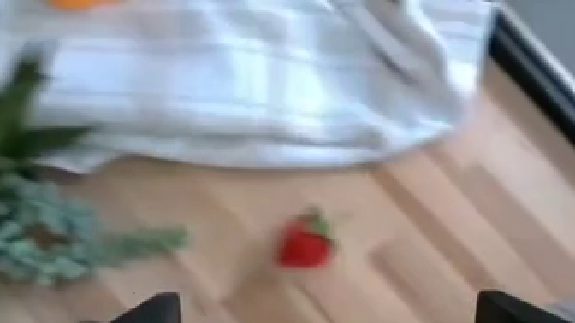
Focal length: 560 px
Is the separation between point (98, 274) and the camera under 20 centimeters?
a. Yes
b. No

b

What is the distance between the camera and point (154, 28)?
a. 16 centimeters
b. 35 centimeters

b

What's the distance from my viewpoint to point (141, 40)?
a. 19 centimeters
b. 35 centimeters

b

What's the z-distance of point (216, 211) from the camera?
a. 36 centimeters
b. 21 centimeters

a

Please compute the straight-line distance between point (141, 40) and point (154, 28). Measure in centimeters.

1 centimeter

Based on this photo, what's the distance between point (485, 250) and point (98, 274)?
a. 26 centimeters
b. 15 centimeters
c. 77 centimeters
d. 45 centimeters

a

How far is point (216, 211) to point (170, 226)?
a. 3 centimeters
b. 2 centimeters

a

